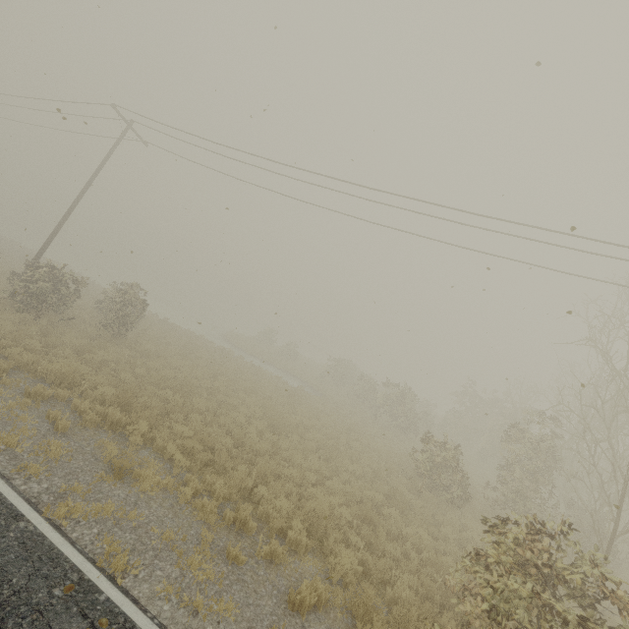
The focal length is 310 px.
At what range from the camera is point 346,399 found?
26.5 meters

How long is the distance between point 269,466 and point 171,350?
11.6 meters

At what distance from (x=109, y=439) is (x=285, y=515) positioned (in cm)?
502

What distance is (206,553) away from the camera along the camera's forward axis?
19.9ft

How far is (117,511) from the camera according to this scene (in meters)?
6.09

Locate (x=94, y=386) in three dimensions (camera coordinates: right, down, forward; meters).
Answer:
(-7.47, 2.46, 10.70)

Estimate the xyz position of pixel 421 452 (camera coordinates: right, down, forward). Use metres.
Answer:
(4.66, 6.03, 13.73)

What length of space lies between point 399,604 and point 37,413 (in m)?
9.61

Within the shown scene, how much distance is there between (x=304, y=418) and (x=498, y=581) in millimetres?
10975

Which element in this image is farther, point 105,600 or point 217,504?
point 217,504

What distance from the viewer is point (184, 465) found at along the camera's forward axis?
8086 millimetres

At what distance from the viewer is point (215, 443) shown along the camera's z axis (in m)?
10.3

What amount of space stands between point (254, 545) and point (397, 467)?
394 inches

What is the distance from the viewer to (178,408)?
11.2 meters

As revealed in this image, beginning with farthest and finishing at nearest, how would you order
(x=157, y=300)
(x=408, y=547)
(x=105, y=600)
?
(x=157, y=300)
(x=408, y=547)
(x=105, y=600)

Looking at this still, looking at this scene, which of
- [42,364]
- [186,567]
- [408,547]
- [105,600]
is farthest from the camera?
[42,364]

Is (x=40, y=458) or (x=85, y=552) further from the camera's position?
(x=40, y=458)

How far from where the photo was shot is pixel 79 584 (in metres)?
4.46

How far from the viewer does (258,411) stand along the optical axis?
14.2 m

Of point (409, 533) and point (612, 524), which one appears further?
point (612, 524)

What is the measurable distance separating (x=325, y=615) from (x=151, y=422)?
677 cm
